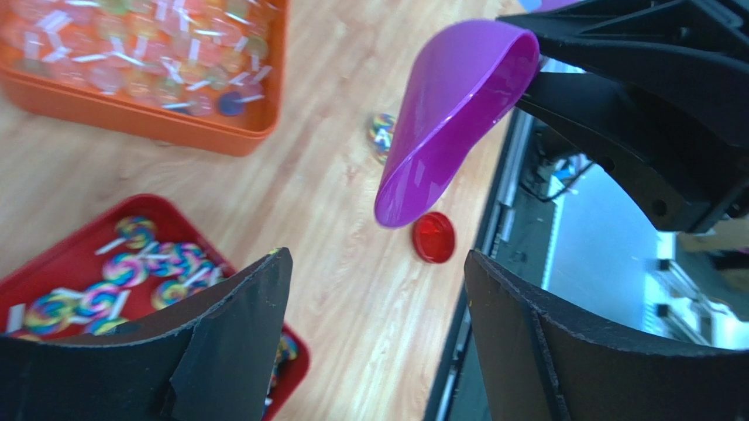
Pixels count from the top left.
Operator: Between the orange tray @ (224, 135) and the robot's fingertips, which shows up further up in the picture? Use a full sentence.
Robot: The orange tray @ (224, 135) is further up in the picture.
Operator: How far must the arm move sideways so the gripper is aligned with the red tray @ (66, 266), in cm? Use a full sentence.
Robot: To be in line with the red tray @ (66, 266), the fingertips should slide 22.3 centimetres to the left.
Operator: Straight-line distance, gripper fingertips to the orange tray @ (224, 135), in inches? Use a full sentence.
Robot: The gap from the gripper tips to the orange tray @ (224, 135) is around 8.5 inches.
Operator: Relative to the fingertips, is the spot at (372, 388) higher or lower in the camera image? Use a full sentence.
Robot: In the camera image, the spot at (372, 388) appears lower than the fingertips.
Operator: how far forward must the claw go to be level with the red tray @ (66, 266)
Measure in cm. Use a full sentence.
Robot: Depth-wise, along the approach, the red tray @ (66, 266) lies in front of the fingers by 5.9 centimetres.
